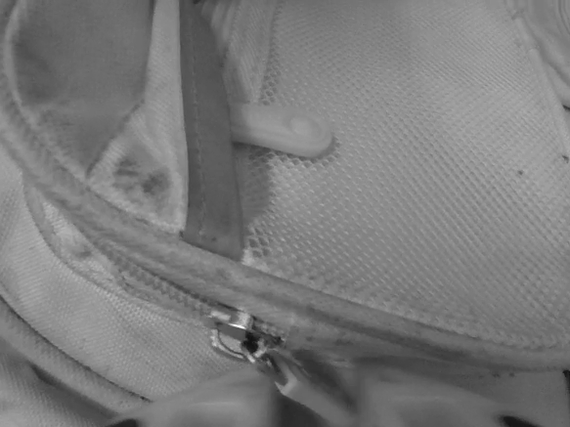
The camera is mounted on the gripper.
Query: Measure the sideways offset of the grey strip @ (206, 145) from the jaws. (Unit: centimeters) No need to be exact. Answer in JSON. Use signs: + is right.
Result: {"right_cm": -2}
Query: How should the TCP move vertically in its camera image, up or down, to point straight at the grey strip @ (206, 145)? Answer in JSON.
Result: {"value": "up"}
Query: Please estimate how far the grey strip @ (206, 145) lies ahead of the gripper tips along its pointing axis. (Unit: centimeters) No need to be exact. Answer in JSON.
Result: {"value_cm": 1}
